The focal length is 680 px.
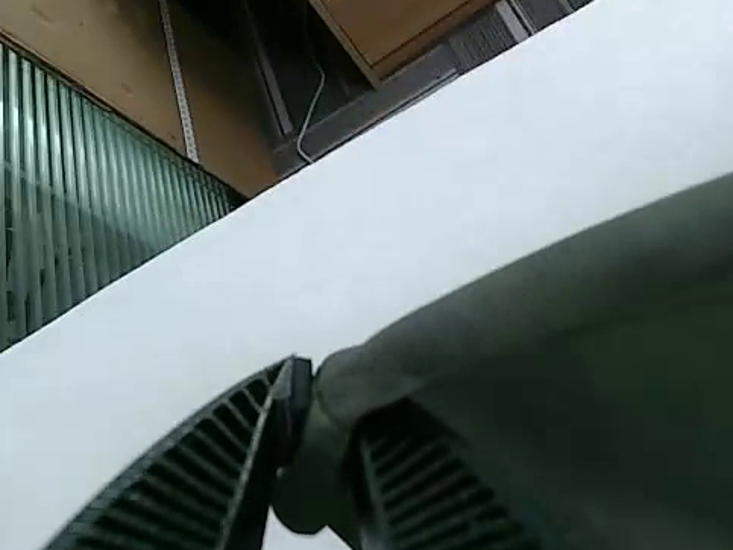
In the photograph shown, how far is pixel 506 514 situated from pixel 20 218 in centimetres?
87.1

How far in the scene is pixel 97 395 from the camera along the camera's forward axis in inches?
16.86

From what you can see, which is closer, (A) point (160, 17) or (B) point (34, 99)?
(B) point (34, 99)

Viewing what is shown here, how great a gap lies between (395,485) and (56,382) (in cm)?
41.1

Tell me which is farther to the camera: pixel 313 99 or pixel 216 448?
pixel 313 99

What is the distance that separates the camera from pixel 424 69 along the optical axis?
1.359m

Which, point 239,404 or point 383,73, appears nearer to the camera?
point 239,404

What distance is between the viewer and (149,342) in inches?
16.74

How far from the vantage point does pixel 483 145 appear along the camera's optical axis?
36.7cm

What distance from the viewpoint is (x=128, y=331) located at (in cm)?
43.6

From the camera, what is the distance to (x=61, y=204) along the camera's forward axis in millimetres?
914

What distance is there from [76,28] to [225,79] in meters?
0.445

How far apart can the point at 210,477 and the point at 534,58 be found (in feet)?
1.081

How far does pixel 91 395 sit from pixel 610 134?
339 millimetres

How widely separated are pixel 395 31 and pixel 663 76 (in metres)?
1.052

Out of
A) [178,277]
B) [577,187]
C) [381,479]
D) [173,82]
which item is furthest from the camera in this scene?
[173,82]

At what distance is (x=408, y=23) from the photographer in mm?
1313

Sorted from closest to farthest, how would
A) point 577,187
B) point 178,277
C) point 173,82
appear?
1. point 577,187
2. point 178,277
3. point 173,82

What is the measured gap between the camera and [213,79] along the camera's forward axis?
4.867 feet

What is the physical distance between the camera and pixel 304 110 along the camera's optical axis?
1476 mm

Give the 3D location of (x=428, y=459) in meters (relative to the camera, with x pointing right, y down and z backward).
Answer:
(0.009, 0.028, -0.103)

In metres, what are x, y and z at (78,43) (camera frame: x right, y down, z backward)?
(-0.460, -0.369, -1.092)

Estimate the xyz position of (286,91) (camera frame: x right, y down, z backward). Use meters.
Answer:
(-0.179, -0.405, -1.522)
